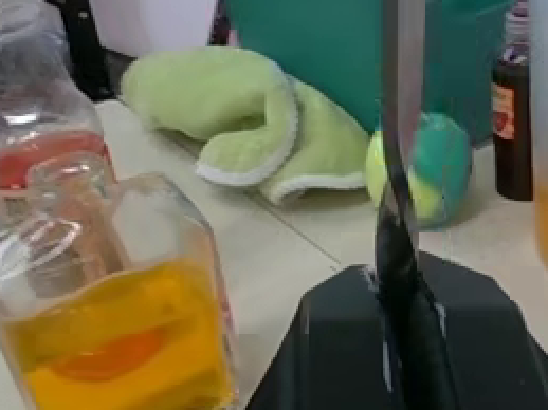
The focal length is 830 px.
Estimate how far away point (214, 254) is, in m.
0.33
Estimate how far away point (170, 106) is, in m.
0.60
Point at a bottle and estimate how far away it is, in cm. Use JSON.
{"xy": [102, 286], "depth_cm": 30.9}
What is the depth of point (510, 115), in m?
0.49
